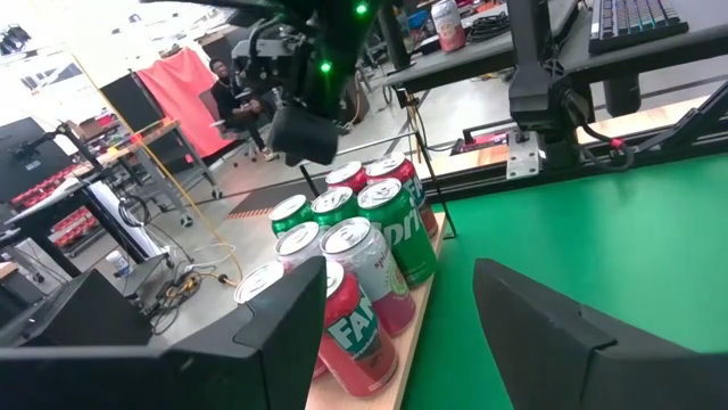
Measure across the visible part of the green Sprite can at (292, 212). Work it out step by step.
True size: about 5.2 cm
Endpoints: (272, 223), (308, 205)
Size in pixels = sqrt((308 - 272)^2 + (223 - 205)^2) = 40 px
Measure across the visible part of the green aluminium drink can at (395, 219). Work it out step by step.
True size: about 12.9 cm
Endpoints: (372, 185), (432, 273)
Size in pixels = sqrt((432 - 372)^2 + (273 - 185)^2) = 107 px
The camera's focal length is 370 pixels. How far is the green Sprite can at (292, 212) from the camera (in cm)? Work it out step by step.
Depth = focal length * true size / size in pixels = 370 * 5.2 / 40 = 48.1 cm
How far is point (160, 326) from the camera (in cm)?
246.1
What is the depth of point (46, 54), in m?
4.294
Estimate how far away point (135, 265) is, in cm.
318.3
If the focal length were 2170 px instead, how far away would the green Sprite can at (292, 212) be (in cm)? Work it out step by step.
Depth = focal length * true size / size in pixels = 2170 * 5.2 / 40 = 282.1 cm
